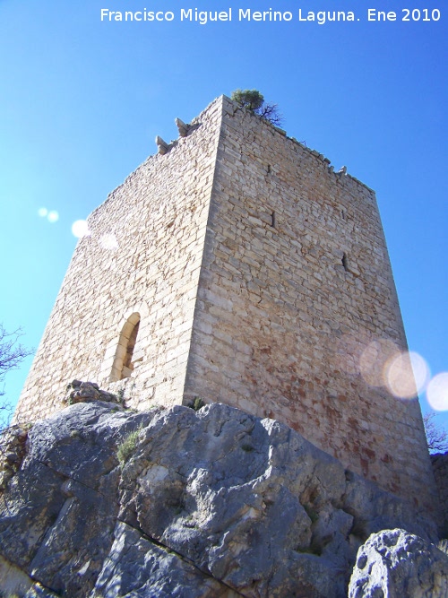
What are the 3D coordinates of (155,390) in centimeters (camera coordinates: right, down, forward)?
(-84, 112, 674)

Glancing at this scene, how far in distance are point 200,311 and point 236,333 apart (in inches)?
22.9

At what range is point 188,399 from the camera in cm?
620

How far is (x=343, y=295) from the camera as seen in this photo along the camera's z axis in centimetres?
930

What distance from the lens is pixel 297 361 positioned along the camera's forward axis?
304 inches

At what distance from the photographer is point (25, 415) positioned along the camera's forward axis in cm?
962

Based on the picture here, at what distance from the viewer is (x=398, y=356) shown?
31.2 ft

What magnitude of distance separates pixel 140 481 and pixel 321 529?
70.2 inches

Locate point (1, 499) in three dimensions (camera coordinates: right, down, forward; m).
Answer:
(-2.46, 2.21, 6.04)

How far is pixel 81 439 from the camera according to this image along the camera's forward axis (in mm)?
6004

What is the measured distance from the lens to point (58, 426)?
6250 mm

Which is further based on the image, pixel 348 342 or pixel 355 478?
pixel 348 342

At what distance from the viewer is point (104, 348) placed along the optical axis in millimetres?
8555

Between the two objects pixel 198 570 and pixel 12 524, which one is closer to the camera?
pixel 198 570

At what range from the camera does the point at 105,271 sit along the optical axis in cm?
1018

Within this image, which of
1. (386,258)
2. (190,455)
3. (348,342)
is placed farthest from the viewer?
(386,258)

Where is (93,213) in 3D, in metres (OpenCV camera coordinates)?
(-2.95, -1.92, 12.39)

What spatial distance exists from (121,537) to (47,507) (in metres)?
1.12

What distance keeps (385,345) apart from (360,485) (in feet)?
13.0

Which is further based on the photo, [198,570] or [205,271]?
[205,271]

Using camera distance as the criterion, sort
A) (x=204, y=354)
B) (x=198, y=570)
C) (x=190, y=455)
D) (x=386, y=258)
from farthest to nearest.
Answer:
(x=386, y=258), (x=204, y=354), (x=190, y=455), (x=198, y=570)

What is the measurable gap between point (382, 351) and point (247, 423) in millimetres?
4246

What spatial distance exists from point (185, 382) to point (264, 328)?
1709 millimetres
